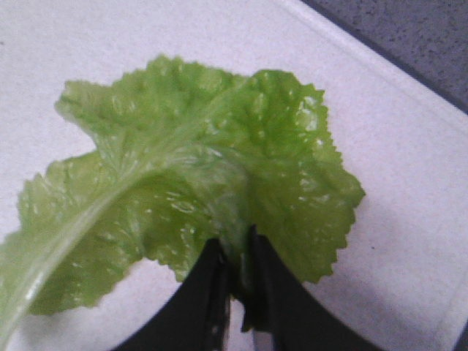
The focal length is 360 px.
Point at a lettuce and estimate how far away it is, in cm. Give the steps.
Pixel: (208, 153)
Opposite edges: (19, 215), (335, 148)
Apparent size = sqrt((335 - 19)^2 + (215 - 148)^2) = 323 px
Real size: about 13.2 cm
Distance from the camera = focal length * real size / apparent size = 360 * 13.2 / 323 = 14.7 cm
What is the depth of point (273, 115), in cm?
15.6
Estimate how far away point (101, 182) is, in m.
0.140
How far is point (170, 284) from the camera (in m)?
0.149
